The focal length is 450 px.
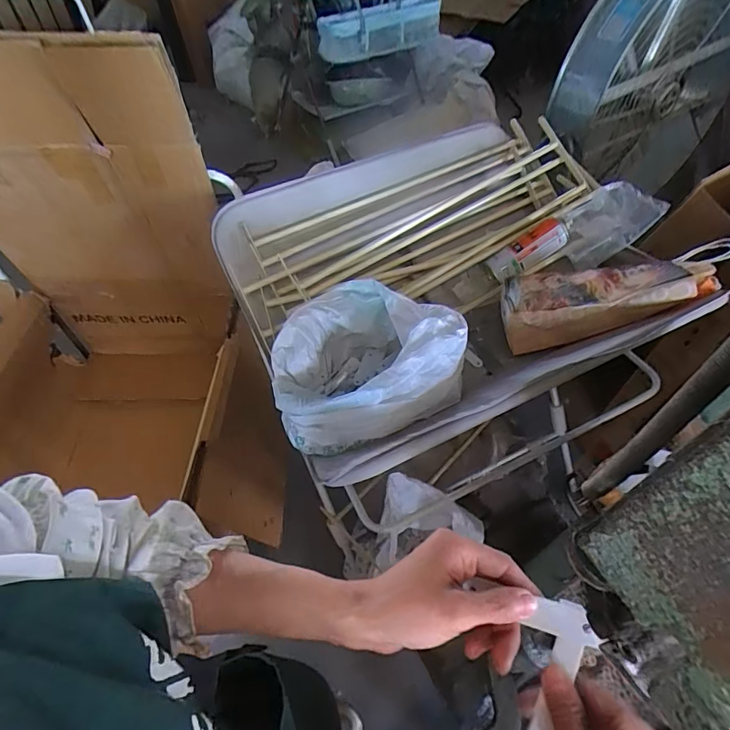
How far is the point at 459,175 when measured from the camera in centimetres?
105.7

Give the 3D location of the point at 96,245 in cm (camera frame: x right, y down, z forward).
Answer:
(-72.6, -32.4, 122.4)

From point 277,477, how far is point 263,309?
0.490 m

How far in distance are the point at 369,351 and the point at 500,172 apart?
0.521 meters

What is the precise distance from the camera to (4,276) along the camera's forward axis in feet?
4.328

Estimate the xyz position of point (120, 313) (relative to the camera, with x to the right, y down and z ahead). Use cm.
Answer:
(-79.1, -16.7, 146.5)

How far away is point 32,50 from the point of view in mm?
800

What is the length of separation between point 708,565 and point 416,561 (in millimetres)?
209

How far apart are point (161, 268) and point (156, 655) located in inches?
46.58

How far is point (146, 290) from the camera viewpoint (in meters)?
1.371

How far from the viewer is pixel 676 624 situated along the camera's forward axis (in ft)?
0.480

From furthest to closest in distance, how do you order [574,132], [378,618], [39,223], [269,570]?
1. [574,132]
2. [39,223]
3. [269,570]
4. [378,618]

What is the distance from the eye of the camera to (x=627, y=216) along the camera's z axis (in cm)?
90.6

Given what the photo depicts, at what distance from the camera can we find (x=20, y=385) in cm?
149.0

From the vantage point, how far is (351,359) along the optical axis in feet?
2.736

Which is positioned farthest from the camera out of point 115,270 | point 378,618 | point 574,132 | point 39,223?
point 574,132

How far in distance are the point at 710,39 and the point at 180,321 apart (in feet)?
6.579

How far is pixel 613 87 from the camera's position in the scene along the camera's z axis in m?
1.373

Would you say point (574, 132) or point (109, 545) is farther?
point (574, 132)

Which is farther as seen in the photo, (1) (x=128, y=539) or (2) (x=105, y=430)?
(2) (x=105, y=430)

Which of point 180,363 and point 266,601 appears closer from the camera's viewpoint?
point 266,601

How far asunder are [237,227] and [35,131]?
0.432 meters

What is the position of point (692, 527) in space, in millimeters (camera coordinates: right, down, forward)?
(89, 44, 124)
